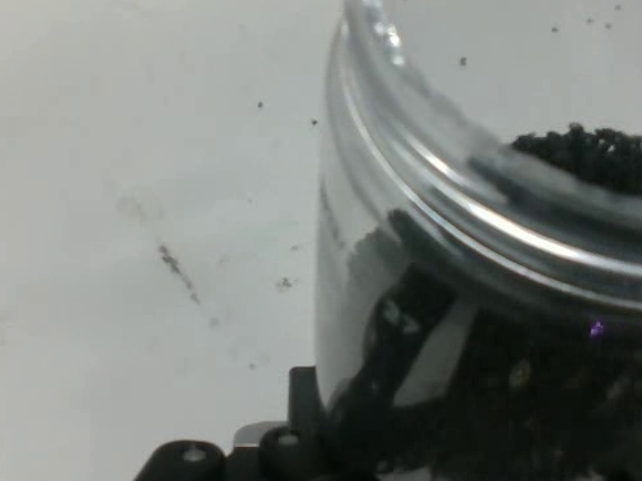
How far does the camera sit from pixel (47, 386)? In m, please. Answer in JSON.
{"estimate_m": 0.366}
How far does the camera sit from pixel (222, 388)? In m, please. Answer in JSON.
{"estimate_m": 0.351}
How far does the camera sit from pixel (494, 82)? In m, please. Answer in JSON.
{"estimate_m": 0.399}
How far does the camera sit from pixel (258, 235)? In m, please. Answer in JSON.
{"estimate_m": 0.384}
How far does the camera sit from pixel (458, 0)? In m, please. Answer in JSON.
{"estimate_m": 0.422}
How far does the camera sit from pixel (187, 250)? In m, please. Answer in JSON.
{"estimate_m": 0.387}
